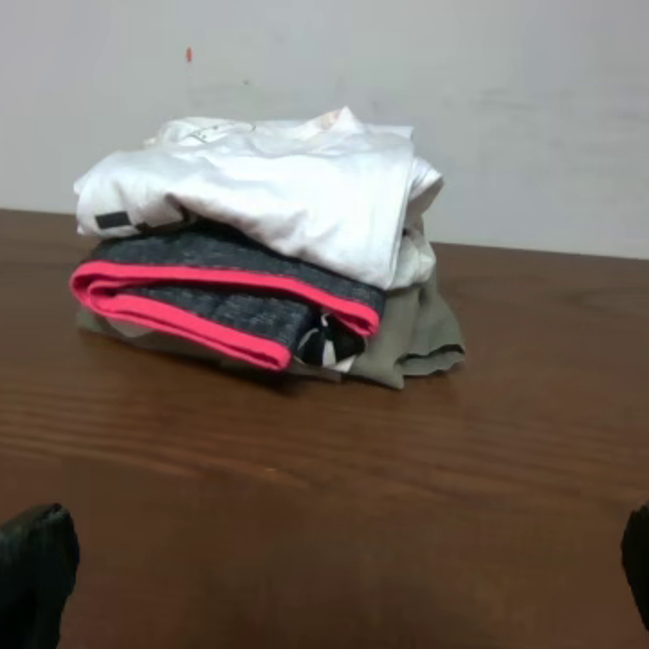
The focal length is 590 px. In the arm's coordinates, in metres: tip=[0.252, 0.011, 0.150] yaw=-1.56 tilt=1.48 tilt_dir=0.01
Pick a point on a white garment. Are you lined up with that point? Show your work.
White garment: pixel (310, 182)
Spot straight below the gripper: below the picture
Offset right in the picture ≈ -0.023 m
Offset up in the picture ≈ 0.273 m
Picture right, in the arm's axes = (cos(yaw), sin(yaw)) = (cos(-1.56), sin(-1.56)) = (0.011, -1.000)
Picture up, in the arm's axes = (-sin(yaw), cos(yaw)) = (1.000, 0.011)
Move = offset right × picture right + offset up × picture up = -0.023 × (0.011, -1.000) + 0.273 × (1.000, 0.011) = (0.273, 0.026) m
New position = tip + move = (0.252, 0.011) + (0.273, 0.026) = (0.525, 0.037) m
Length of the move = √(0.273² + 0.026²) = 0.274 m
Lined up (within 0.02 m)? 0.274 ≥ 0.02, so no
